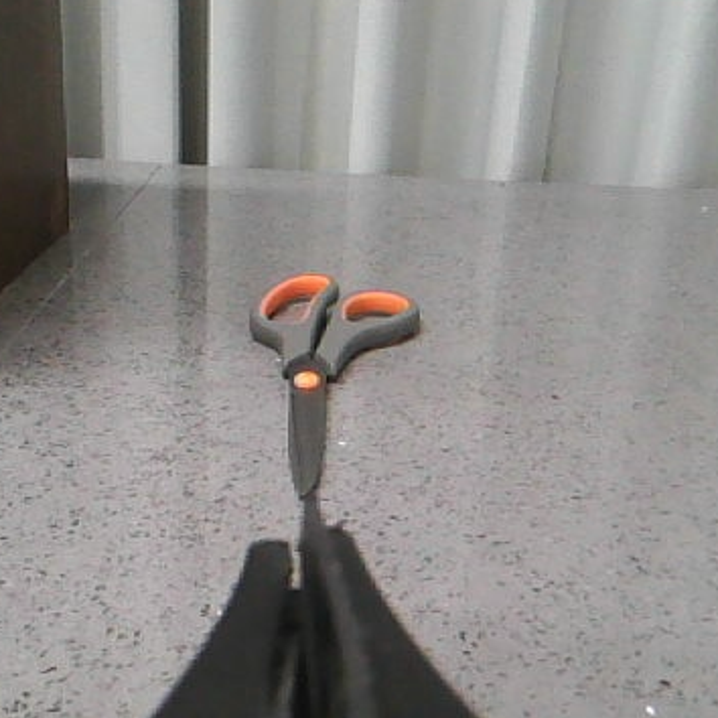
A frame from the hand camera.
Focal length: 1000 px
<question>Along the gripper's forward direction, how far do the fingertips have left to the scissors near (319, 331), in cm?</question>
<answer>33.3</answer>
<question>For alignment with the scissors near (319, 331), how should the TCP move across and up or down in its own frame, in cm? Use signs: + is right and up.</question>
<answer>[0.9, -8.7]</answer>
